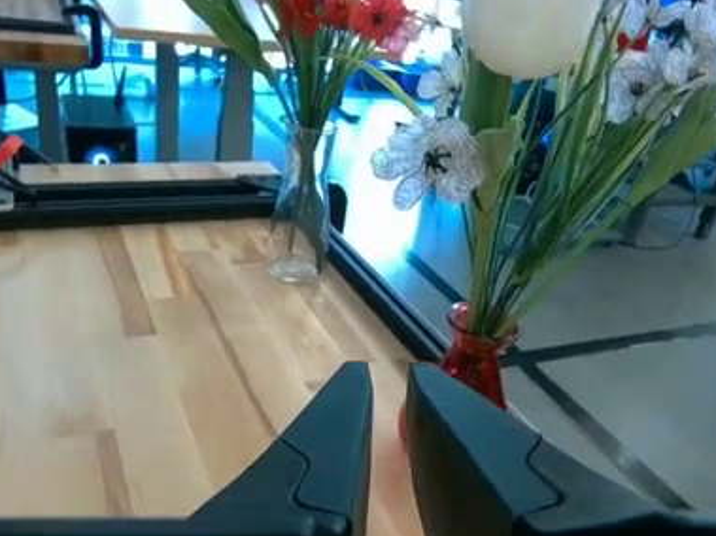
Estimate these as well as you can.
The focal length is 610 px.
Between point (308, 423) and point (390, 238), the one that lies farther from the camera is point (390, 238).
Point (682, 387) sits 203.4 centimetres from the camera.
From the viewpoint of this photo, point (682, 42) is 29.2 centimetres away.
A string stretched from point (152, 195) to point (271, 393) would measure 33.9 centimetres.
The real-world distance between point (390, 238) and point (682, 387) is approximately 130.2 centimetres.
